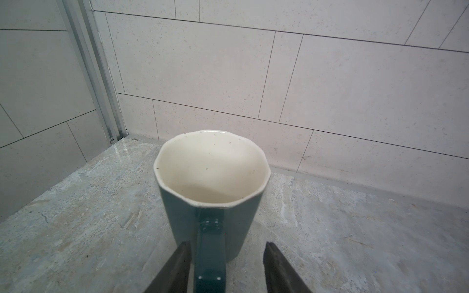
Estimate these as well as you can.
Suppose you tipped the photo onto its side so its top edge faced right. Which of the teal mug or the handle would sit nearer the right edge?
the teal mug
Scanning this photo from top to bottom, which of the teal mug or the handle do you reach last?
the handle
